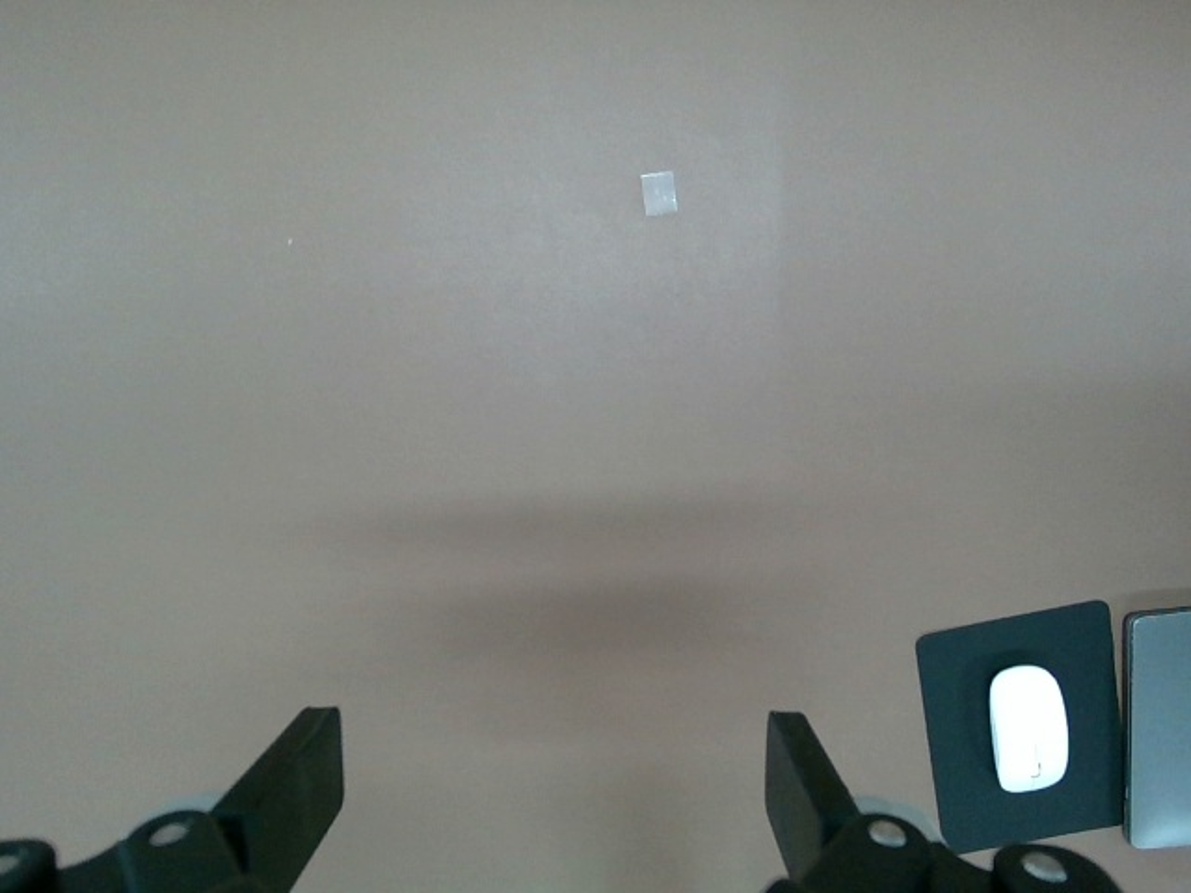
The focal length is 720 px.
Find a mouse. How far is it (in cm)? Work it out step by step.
Location: (1028, 728)
Endpoints: (1024, 664), (1033, 791)
Apparent span = √((1033 − 1024)² + (791 − 664)²) = 127 px
True span ≈ 10.7 cm
Depth = focal length × true span / apparent span = 720 × 10.7 / 127 = 60.7 cm
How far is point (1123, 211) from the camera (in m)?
0.54
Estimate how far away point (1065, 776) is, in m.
0.61
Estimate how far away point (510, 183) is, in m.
0.53
